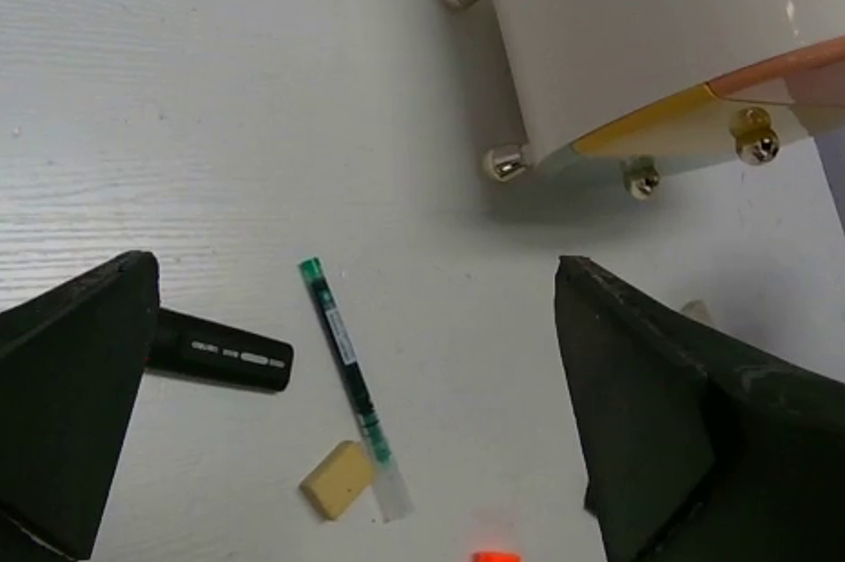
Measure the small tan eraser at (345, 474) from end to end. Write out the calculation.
Actual size: about 3.5 cm
Endpoints: (314, 506), (365, 454)
Size in pixels = sqrt((365 - 314)^2 + (506 - 454)^2) = 73 px
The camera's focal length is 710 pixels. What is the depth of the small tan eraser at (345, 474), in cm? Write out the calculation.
Distance = focal length * actual size / size in pixels = 710 * 3.5 / 73 = 34.0 cm
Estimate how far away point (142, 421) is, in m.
0.317
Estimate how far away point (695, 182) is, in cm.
60.7
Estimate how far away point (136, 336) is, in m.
0.139
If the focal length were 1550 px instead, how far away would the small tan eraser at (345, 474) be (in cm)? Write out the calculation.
Distance = focal length * actual size / size in pixels = 1550 * 3.5 / 73 = 74.3 cm
